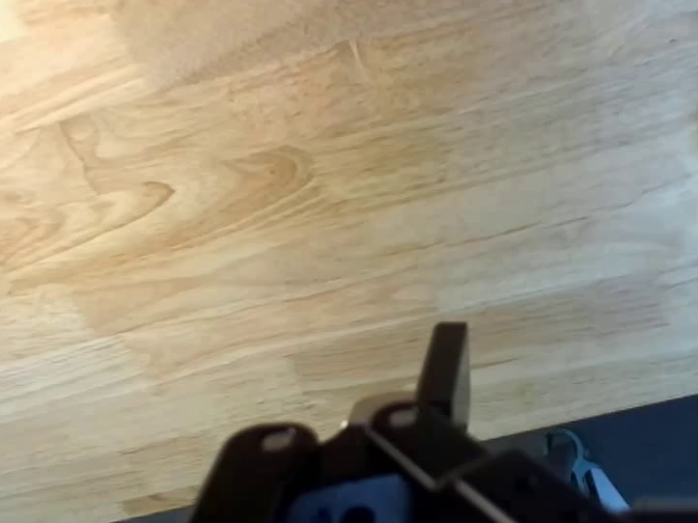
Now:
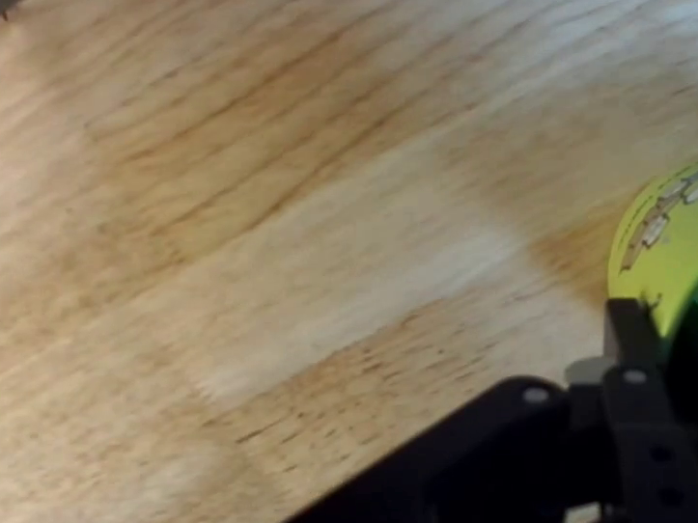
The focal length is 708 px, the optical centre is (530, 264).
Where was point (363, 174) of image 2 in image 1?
out of view
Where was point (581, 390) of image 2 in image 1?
on the gripper
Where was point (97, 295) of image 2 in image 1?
out of view
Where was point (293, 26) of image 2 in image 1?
out of view
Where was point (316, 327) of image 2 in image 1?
out of view
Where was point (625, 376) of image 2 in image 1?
on the gripper
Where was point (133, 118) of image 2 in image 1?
out of view
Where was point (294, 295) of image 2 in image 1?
out of view
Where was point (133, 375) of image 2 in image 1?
out of view
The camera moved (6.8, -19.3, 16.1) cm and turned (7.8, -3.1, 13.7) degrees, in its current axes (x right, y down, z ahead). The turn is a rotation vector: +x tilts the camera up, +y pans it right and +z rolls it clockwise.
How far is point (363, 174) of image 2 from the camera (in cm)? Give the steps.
Match in image 1: out of view, so can't triangulate
Depth by eye ≈ 22.8 cm
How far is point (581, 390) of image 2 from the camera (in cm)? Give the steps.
Match in image 1: it moves with the camera, so can't triangulate
Depth by eye ≈ 13.3 cm
